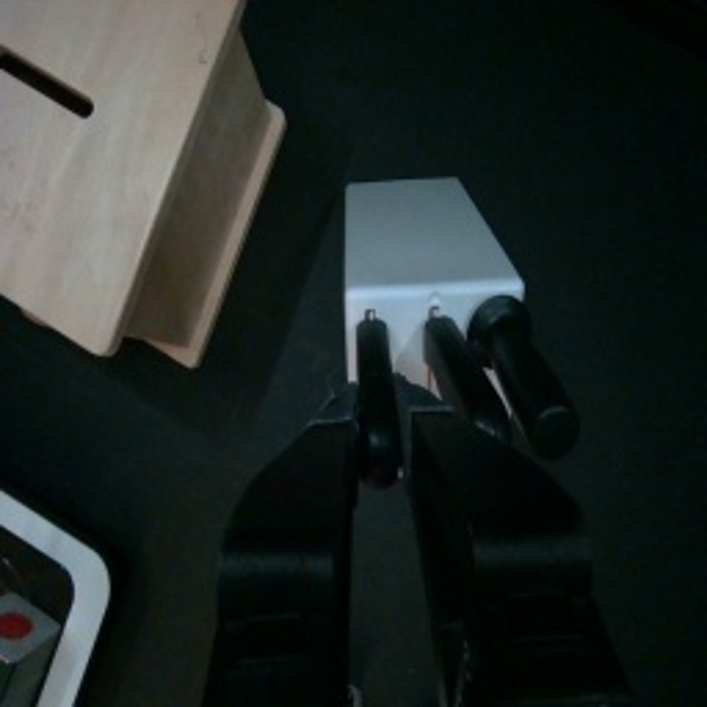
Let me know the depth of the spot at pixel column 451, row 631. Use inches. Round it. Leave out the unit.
4

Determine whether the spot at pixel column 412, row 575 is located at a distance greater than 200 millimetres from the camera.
Yes

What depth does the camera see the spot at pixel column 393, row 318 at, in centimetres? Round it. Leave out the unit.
17

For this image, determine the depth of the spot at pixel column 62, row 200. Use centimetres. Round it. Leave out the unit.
20

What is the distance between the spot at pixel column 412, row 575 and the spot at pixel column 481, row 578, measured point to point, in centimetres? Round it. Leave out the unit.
23

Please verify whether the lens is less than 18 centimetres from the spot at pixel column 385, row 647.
No

